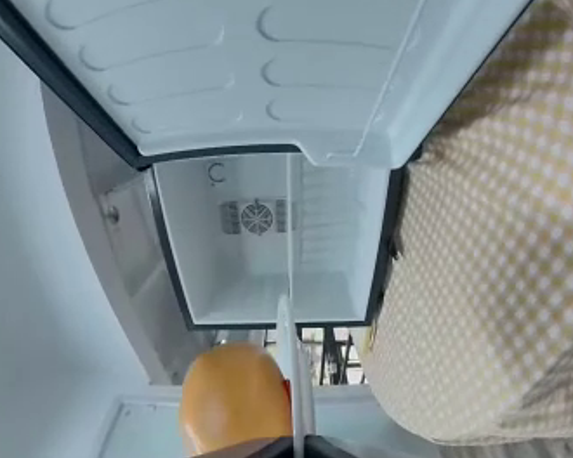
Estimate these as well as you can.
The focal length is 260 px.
* **depth reading for the point at <70, 405>:** 1.543 m
* **depth reading for the point at <502, 439>:** 0.207 m
* **depth reading for the point at <492, 179>:** 0.264 m
* **depth reading for the point at <344, 106>:** 0.337 m
* **depth reading for the point at <91, 217>:** 1.462 m
* **depth reading for the point at <280, 75>:** 0.293 m
* **the point at <344, 405> z distance from camera:** 1.576 m
* **the point at <91, 217> to the point at <280, 75> dist:** 1.659 m
